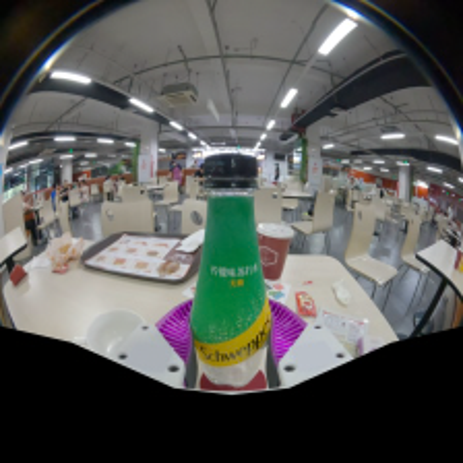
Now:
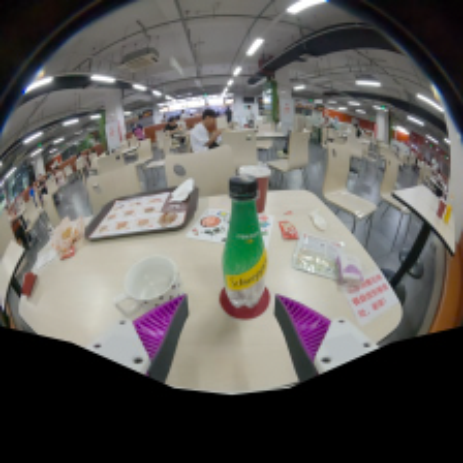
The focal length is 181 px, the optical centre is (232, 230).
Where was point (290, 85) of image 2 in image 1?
[320, 144]
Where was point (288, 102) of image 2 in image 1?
[316, 161]
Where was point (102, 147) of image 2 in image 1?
[131, 177]
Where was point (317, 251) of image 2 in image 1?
[336, 331]
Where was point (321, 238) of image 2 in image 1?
[343, 316]
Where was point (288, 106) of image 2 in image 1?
[316, 166]
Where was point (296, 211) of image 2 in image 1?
[317, 281]
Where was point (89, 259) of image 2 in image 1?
[77, 284]
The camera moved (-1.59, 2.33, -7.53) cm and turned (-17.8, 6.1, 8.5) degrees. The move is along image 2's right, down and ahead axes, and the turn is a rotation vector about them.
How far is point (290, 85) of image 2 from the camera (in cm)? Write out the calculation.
Same point in image 1: (320, 144)
Lens distortion: too large to triangulate
Depth ≈ 467.0 cm
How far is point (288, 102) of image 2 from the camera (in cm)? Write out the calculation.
Same point in image 1: (316, 161)
Lens distortion: too large to triangulate
Depth ≈ 505.4 cm
